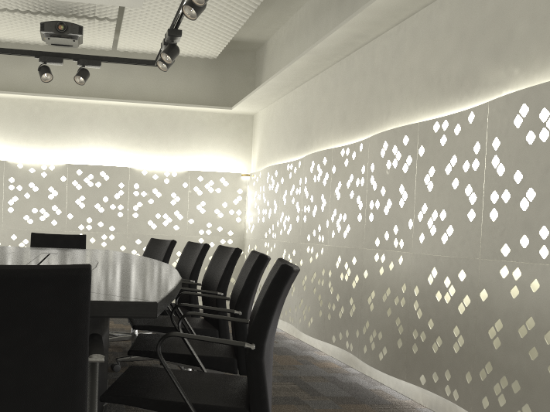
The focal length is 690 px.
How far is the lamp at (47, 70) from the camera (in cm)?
510.3
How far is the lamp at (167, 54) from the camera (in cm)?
456.2
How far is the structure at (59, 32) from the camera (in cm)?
542.3
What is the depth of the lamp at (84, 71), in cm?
516.1
